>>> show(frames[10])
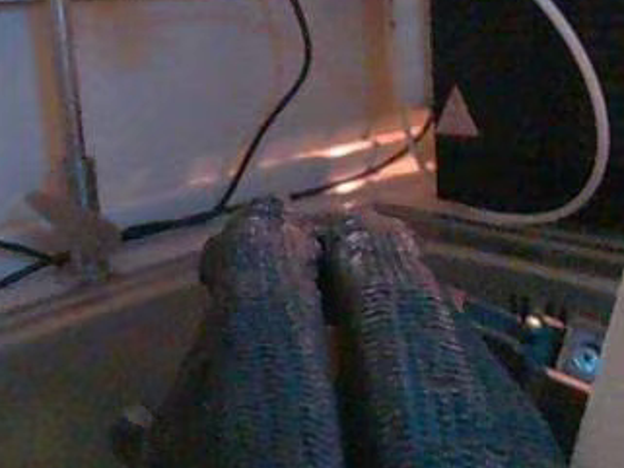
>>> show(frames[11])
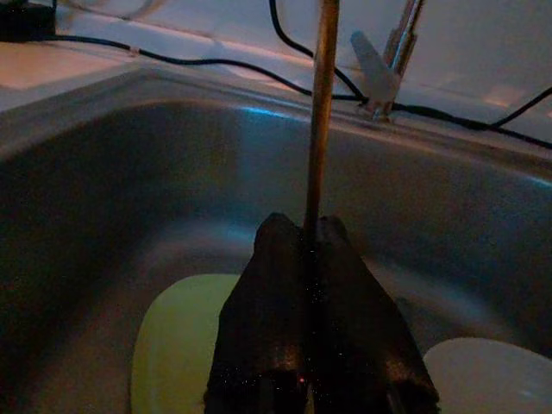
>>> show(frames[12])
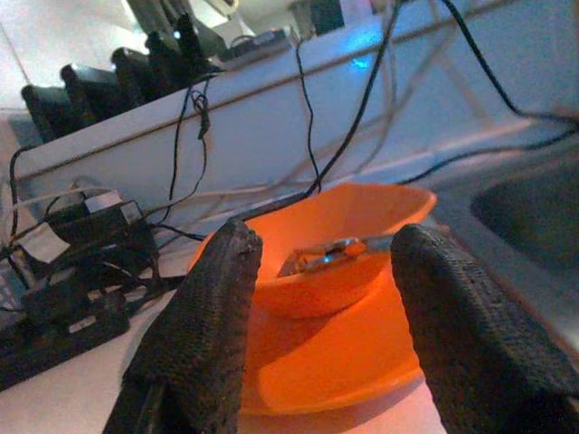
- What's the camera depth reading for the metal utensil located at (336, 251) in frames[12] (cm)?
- Approx. 16.2 centimetres
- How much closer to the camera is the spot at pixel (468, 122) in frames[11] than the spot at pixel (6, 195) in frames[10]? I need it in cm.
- 13.6 centimetres
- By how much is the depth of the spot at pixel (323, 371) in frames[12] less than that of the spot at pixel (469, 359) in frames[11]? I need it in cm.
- 10.1 centimetres
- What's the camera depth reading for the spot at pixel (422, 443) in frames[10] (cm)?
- Approx. 6.2 centimetres
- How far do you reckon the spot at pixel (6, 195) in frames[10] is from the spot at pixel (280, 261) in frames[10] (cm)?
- Approx. 51.3 centimetres
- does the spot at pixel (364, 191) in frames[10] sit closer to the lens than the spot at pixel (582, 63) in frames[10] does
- No
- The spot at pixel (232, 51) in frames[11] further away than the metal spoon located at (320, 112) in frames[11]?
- Yes
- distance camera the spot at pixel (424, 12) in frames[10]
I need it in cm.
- Approx. 64.5 centimetres
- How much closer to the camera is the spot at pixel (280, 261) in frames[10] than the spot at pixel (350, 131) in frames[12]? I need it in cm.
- 38.6 centimetres
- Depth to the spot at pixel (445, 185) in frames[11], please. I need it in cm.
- Approx. 35.5 centimetres
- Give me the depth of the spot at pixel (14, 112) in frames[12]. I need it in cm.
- Approx. 65.8 centimetres
